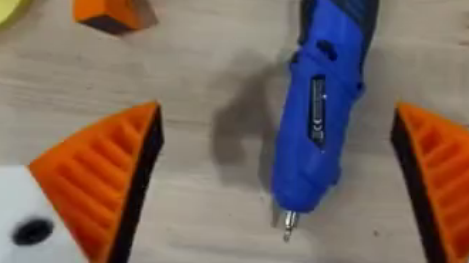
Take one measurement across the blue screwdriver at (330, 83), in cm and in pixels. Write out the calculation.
Actual size ~ 5.3 cm
Opposite edges: (291, 76), (362, 90)
Apparent size = sqrt((362 - 291)**2 + (90 - 76)**2) = 72 px
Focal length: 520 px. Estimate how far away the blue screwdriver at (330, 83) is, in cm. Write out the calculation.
Depth = focal length * actual size / apparent size = 520 * 5.3 / 72 = 38.3 cm
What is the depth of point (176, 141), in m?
0.40
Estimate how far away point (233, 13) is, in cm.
40.2
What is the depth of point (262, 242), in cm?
39.9
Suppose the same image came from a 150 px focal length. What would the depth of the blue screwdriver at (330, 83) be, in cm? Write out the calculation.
Depth = focal length * actual size / apparent size = 150 * 5.3 / 72 = 11.0 cm
